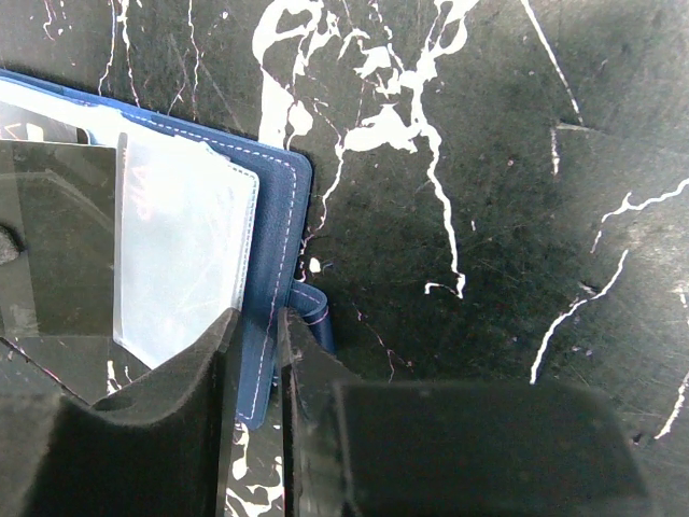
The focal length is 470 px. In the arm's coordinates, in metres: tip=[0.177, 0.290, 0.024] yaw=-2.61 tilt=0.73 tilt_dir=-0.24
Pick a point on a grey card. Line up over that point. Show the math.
Grey card: at (31, 185)
Going straight down, the gripper lands at: (262, 314)
Error right in the picture ≈ -0.081 m
Error up in the picture ≈ 0.037 m
Picture right, in the arm's axes = (cos(yaw), sin(yaw)) = (cos(-2.61), sin(-2.61)) = (-0.862, -0.507)
Picture up, in the arm's axes = (-sin(yaw), cos(yaw)) = (0.507, -0.862)
Move = error right * picture right + error up * picture up = -0.081 * (-0.862, -0.507) + 0.037 * (0.507, -0.862) = (0.089, 0.009) m
Target = tip + move = (0.177, 0.290) + (0.089, 0.009) = (0.266, 0.299) m
Length of the move = sqrt(0.089^2 + 0.009^2) = 0.089 m
Lined up before moving (within 0.02 m)? 0.089 >= 0.02, so no
